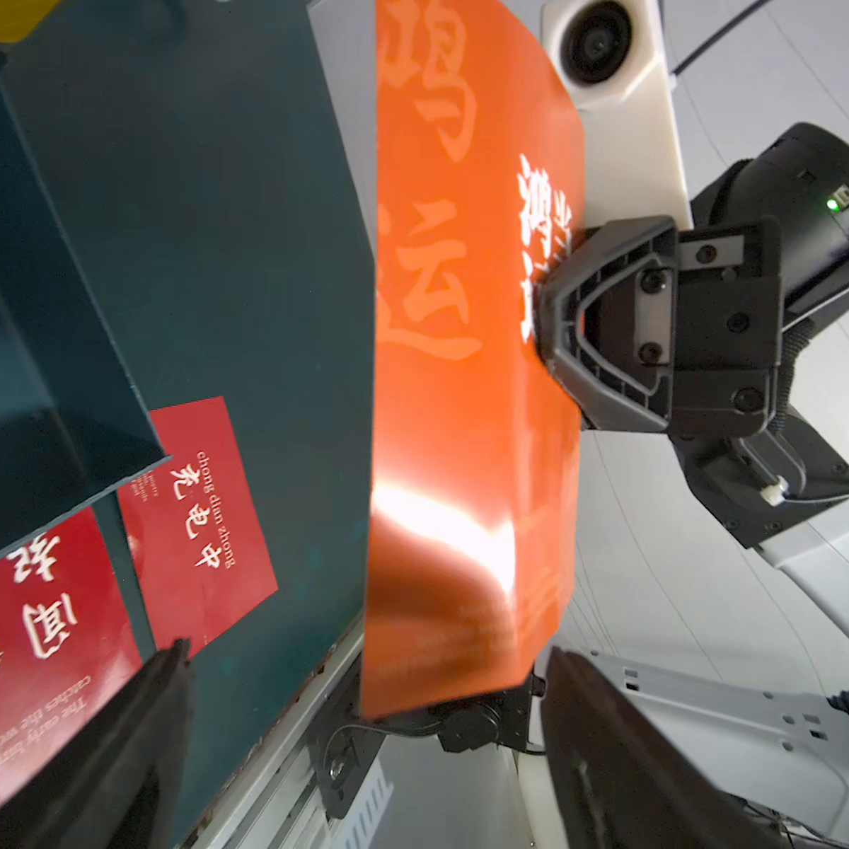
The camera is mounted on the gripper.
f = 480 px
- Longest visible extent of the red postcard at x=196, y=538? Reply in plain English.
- The longest side of the red postcard at x=196, y=538 is approximately 136 mm.
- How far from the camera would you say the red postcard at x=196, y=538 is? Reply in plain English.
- The distance from the camera to the red postcard at x=196, y=538 is 296 mm.
